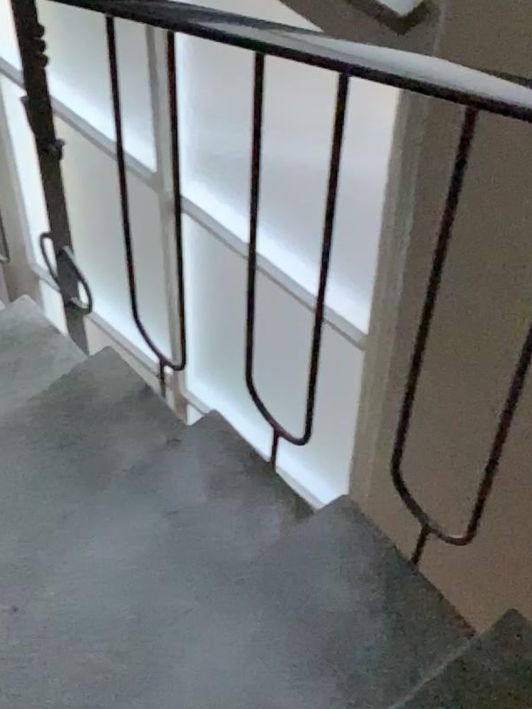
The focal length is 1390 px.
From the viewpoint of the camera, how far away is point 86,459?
95.9 inches

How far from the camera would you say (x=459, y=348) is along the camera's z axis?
2191mm

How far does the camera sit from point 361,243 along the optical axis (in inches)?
102

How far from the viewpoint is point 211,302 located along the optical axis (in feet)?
10.3

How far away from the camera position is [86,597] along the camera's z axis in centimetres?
212

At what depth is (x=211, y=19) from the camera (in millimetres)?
2045

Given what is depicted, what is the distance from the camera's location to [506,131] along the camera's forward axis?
183 centimetres

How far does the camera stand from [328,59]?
1.93m

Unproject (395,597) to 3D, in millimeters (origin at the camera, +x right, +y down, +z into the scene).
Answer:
(177, 333, 1951)

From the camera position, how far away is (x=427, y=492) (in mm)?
2513
